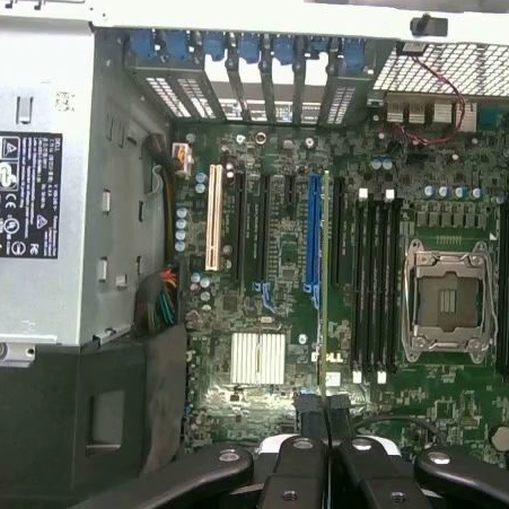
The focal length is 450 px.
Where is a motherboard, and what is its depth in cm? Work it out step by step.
Pixel: (340, 252)
Edges: (358, 416), (364, 124)
Apparent span = √((364 − 358)² + (416 − 124)²) = 292 px
True span ≈ 24.8 cm
Distance = focal length × true span / apparent span = 450 × 24.8 / 292 = 38.2 cm
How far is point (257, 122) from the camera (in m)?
0.372
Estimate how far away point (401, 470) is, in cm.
9.0
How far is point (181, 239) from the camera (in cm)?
36.8
